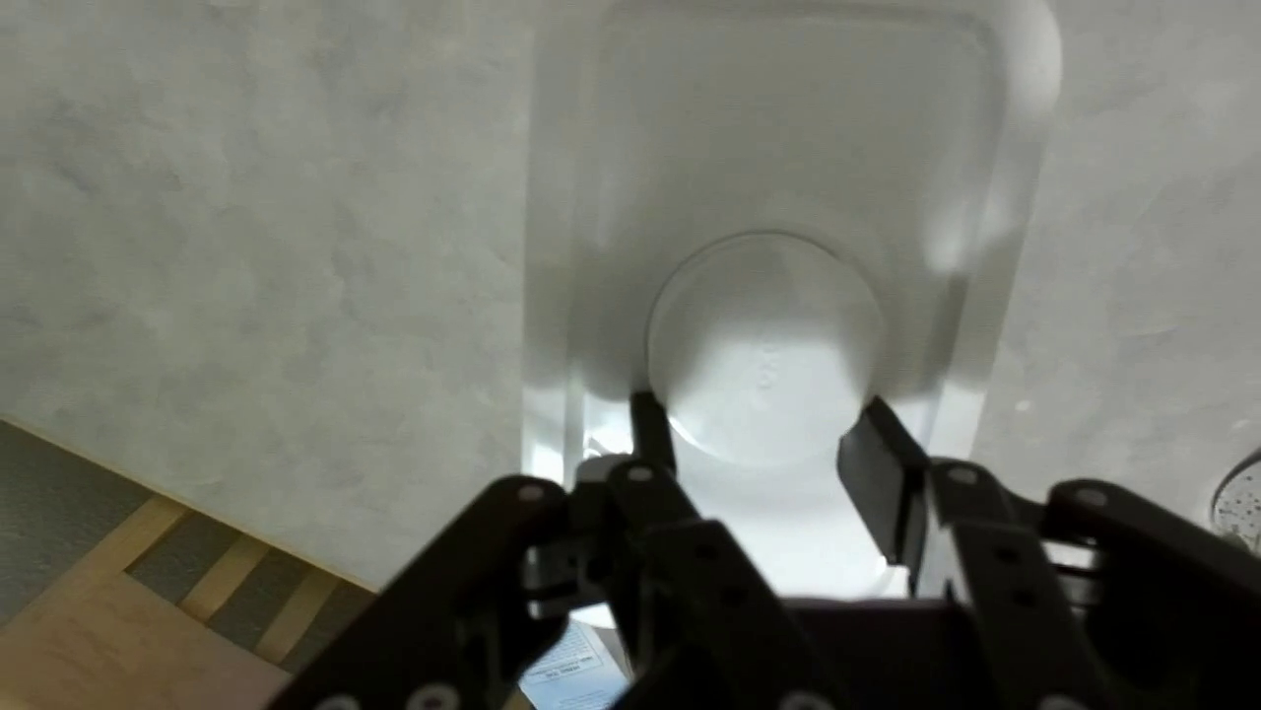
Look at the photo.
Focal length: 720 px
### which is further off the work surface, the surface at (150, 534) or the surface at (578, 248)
the surface at (578, 248)

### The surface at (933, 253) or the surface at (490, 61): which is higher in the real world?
the surface at (933, 253)

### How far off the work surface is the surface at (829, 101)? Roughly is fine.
about 23 centimetres

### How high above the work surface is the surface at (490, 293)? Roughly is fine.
about 0 centimetres

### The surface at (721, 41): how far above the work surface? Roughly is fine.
about 23 centimetres

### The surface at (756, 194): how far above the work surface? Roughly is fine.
about 23 centimetres

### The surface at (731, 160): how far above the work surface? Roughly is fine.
about 23 centimetres

